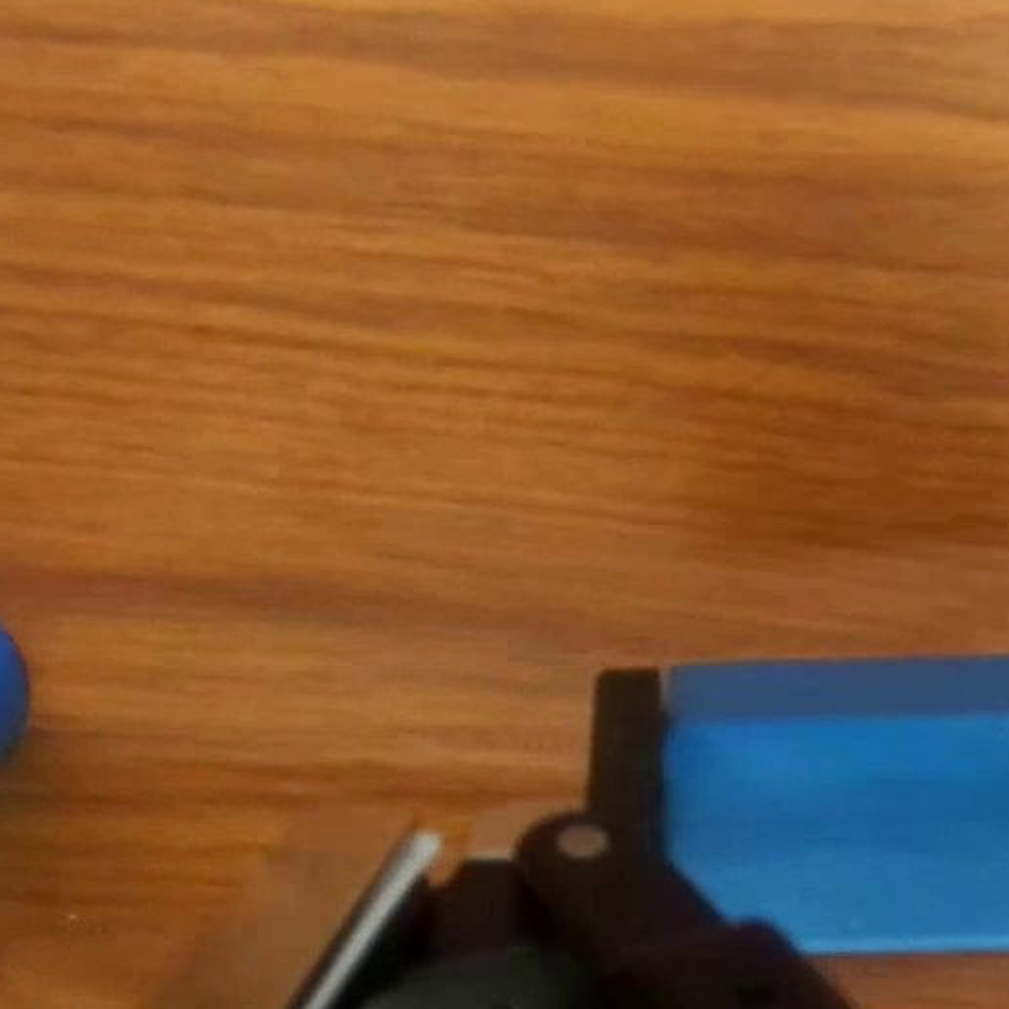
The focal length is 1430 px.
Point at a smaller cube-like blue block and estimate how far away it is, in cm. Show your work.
Pixel: (924, 805)
Opposite edges: (927, 661), (933, 951)
Size in pixels = √((933 - 927)² + (951 - 661)²) = 290 px
True size ≈ 3.3 cm
Depth = focal length × true size / size in pixels = 1430 × 3.3 / 290 = 16.3 cm
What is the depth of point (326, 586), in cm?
22.4
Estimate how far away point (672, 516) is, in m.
0.218
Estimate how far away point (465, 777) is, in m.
0.235
